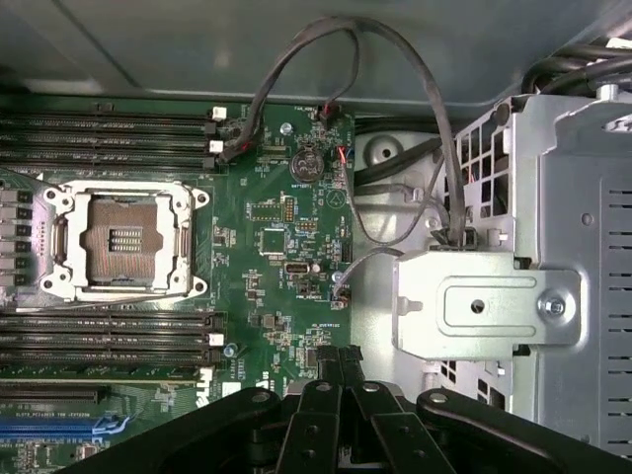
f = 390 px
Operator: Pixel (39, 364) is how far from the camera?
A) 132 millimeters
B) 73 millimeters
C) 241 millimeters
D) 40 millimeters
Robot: C)
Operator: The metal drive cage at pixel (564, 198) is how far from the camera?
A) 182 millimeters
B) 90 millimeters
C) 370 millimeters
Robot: A)
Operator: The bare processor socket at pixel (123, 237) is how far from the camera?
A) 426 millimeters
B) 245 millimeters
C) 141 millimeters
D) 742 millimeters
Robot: B)
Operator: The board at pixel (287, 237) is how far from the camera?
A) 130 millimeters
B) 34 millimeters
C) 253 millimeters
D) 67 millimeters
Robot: C)
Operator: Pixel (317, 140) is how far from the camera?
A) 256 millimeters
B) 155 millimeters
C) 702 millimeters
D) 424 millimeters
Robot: A)
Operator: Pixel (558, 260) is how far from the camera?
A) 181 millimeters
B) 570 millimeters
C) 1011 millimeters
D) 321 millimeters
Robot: A)
